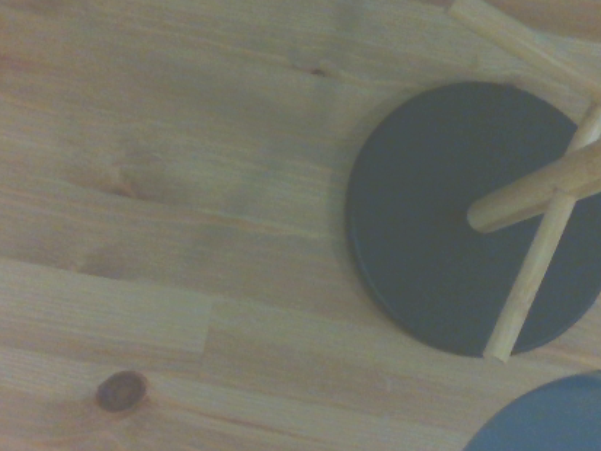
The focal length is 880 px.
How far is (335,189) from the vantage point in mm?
504

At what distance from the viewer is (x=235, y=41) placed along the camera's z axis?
0.51 metres

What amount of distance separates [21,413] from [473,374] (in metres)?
0.25

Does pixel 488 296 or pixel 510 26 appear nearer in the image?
pixel 510 26

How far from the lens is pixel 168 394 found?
0.48 metres

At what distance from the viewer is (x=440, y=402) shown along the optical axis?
0.49 metres

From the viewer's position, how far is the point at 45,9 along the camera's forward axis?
50.3cm

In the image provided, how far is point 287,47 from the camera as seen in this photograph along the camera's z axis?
51.1 centimetres

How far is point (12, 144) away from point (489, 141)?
26.8 centimetres

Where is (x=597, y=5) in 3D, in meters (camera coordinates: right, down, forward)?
(0.179, -0.133, 0.531)

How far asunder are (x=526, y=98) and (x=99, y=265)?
25.9cm

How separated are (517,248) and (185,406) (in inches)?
7.99

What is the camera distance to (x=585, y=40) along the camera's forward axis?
52.8 cm

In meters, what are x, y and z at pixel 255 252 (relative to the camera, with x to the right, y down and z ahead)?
(-0.025, 0.015, 0.496)

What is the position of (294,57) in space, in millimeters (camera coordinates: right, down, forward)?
(-3, -98, 511)

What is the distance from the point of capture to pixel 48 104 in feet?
1.63

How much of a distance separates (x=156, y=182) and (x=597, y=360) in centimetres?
27.0

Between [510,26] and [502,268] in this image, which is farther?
[502,268]

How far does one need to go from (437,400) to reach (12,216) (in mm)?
257

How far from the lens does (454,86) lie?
1.650 ft
